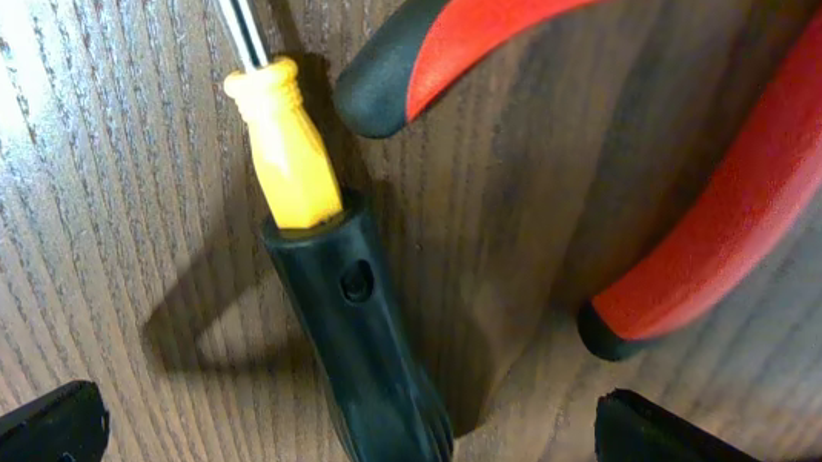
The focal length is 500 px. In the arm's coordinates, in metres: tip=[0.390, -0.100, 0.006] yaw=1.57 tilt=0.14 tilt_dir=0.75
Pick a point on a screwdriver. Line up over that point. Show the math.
Screwdriver: pixel (320, 235)
Spot straight below the gripper: (348, 414)
Error right in the picture ≈ -0.005 m
Error up in the picture ≈ 0.040 m
Picture right, in the arm's axes = (cos(yaw), sin(yaw)) = (cos(1.57), sin(1.57)) = (0.001, 1.000)
Picture up, in the arm's axes = (-sin(yaw), cos(yaw)) = (-1.000, 0.001)
Move = error right * picture right + error up * picture up = -0.005 * (0.001, 1.000) + 0.040 * (-1.000, 0.001) = (-0.040, -0.005) m
Target = tip + move = (0.390, -0.100) + (-0.040, -0.005) = (0.350, -0.105) m
Distance to move = sqrt((-0.040)^2 + (-0.005)^2) = 0.040 m
Lined up before the move (within 0.02 m)? 0.040 >= 0.02, so no
